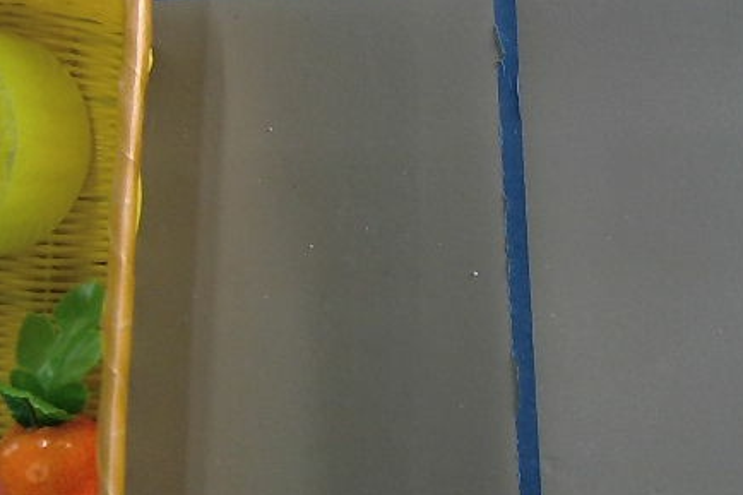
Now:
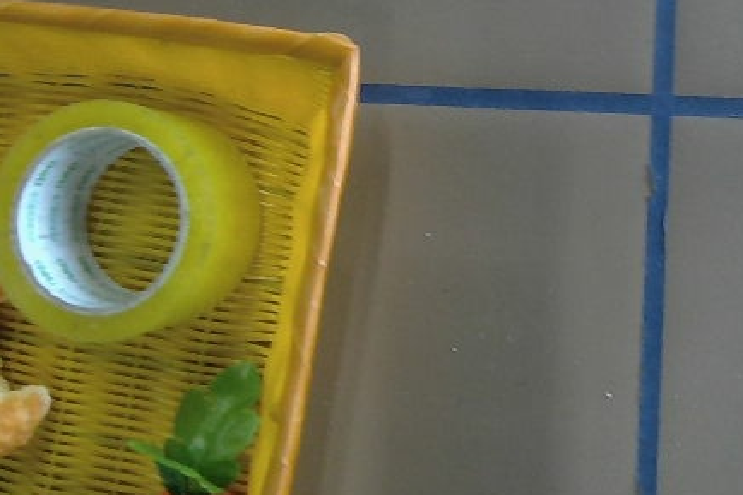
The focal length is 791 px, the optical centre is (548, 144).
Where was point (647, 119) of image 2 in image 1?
out of view
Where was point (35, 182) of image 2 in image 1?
out of view
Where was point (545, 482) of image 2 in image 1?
[420, 371]
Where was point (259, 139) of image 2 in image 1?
[79, 47]
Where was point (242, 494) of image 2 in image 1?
[95, 414]
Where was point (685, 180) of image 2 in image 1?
[535, 40]
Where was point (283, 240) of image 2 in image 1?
[111, 151]
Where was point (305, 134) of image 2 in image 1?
[125, 35]
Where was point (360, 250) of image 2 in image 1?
[201, 154]
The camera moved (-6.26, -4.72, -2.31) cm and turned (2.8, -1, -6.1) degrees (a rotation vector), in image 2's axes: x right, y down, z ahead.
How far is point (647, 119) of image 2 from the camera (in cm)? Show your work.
Same point in image 1: out of view, so can't triangulate
Depth ≈ 38.9 cm
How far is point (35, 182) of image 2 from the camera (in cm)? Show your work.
Same point in image 1: out of view, so can't triangulate
Depth ≈ 36.2 cm
